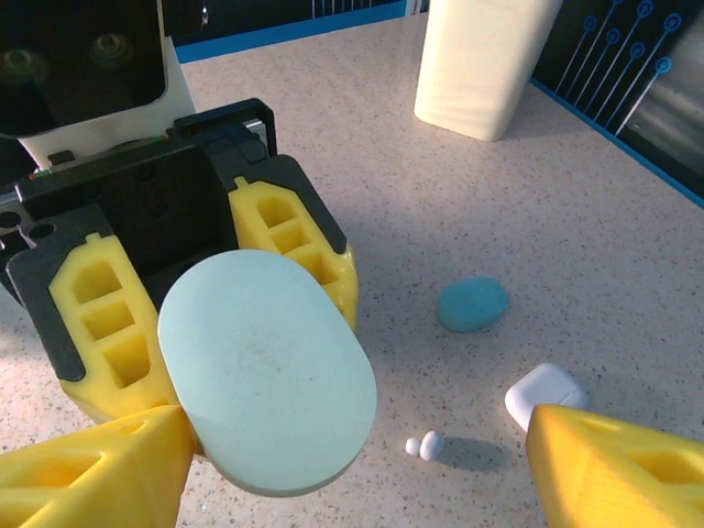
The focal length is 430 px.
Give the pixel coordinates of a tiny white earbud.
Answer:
(427,446)

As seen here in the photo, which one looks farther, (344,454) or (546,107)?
(546,107)

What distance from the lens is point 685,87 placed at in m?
0.485

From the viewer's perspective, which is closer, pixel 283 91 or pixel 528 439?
pixel 528 439

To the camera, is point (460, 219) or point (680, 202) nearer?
point (460, 219)

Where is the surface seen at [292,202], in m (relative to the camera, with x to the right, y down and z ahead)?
(-0.019, -0.020, 0.134)

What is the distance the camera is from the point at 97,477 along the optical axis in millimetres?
63

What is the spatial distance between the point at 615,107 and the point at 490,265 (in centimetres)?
33.2

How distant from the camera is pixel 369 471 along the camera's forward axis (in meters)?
0.299

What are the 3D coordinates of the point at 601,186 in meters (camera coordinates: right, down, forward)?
(0.284, -0.094, 0.490)

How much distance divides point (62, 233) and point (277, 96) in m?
0.493

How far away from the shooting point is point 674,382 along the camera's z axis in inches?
13.83

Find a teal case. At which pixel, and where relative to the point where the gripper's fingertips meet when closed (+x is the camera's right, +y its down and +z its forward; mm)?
(473, 304), offset (98, -5, 265)

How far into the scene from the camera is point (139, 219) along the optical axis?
14.4cm

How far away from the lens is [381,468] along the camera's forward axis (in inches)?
11.84

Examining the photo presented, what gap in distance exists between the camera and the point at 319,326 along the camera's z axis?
102 mm

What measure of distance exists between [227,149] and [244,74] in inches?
20.11

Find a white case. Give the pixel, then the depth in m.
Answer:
(547,393), 0.318 m

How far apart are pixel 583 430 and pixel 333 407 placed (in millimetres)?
48

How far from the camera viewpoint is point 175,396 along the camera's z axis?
102 mm
